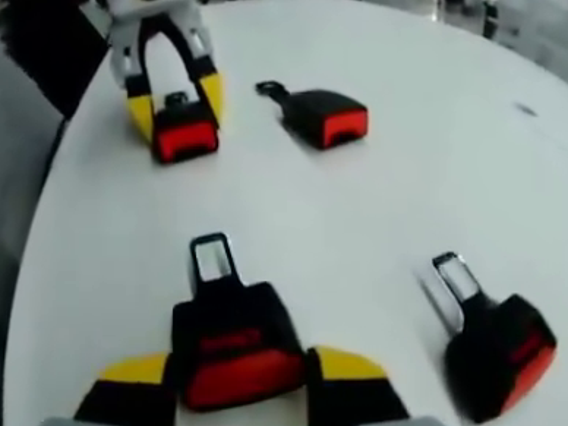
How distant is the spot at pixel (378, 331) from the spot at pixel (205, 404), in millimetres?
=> 84 mm
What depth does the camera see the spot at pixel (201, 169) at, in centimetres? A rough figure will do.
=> 23 cm
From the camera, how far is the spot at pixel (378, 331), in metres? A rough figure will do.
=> 0.13 m
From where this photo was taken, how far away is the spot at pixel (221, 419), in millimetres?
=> 105 mm
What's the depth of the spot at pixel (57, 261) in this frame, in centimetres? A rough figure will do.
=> 16 cm
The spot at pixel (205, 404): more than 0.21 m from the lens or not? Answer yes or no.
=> No
